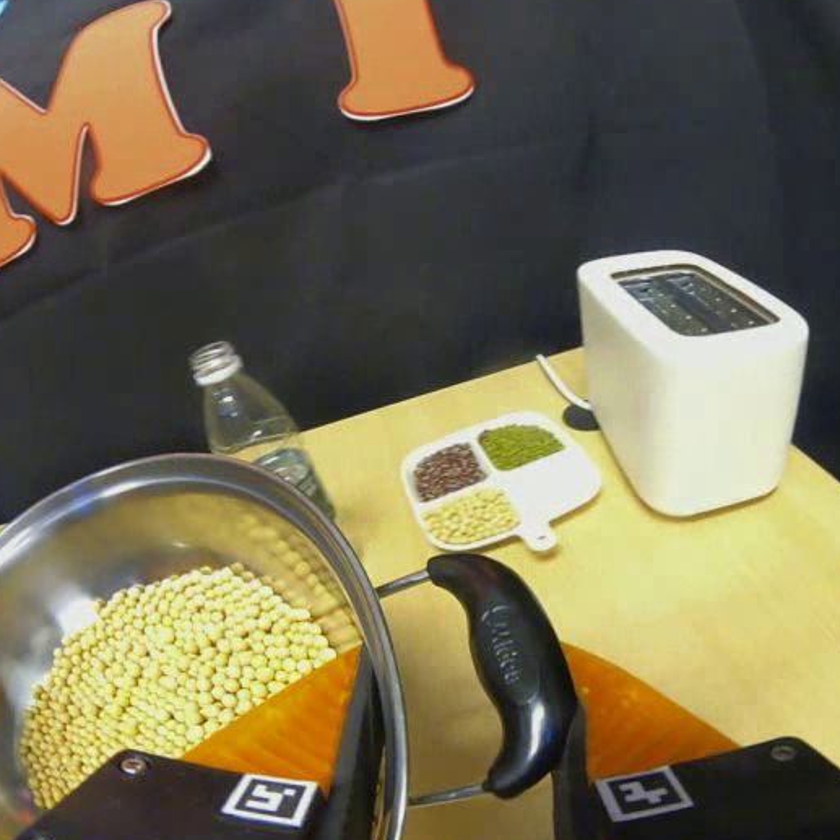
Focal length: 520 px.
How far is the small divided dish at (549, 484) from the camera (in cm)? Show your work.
Actual span ≈ 16.1 cm
Opposite edges: (416, 521), (591, 459)
Span in the image = √((591 − 416)² + (521 − 459)²) = 186 px
Depth = focal length × actual span ÷ span in the image = 520 × 16.1 ÷ 186 = 45.0 cm
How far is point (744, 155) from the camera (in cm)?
56.3
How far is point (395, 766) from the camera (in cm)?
8.9
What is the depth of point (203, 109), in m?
0.445
